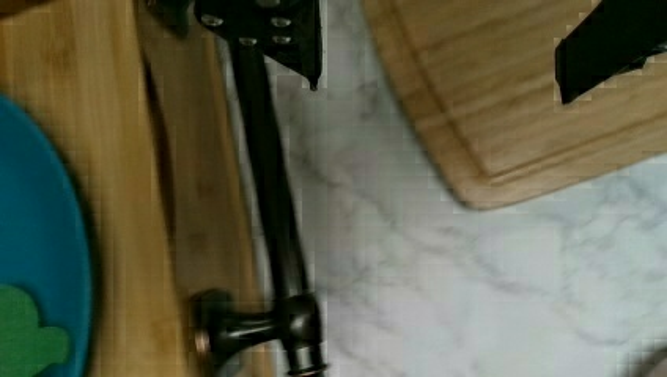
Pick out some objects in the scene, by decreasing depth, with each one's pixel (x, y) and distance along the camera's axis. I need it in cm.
wooden cutting board: [475, 82]; 34.4 cm
wooden cutting board: [150, 156]; 25.3 cm
blue plate: [44, 250]; 24.6 cm
green object: [27, 347]; 22.7 cm

